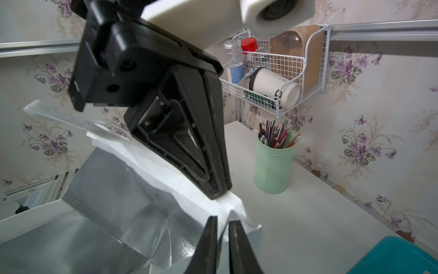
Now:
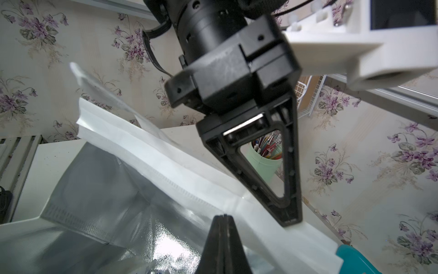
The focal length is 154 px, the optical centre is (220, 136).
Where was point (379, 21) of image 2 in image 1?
moved
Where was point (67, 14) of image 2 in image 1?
hidden
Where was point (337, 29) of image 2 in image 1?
out of view
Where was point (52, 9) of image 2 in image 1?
[69, 63]
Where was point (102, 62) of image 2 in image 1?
hidden
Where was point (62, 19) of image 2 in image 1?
hidden
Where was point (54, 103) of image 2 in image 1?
[86, 138]
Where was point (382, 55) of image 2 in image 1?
out of view
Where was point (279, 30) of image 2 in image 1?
moved
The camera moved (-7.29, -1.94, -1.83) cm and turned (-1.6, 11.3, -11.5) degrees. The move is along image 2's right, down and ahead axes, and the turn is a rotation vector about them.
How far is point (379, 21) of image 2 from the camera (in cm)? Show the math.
Match in image 1: it moved, so can't triangulate
Depth ~ 8.2 cm
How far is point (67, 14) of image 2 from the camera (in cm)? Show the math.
Match in image 1: hidden, so can't triangulate
Depth ~ 40.2 cm
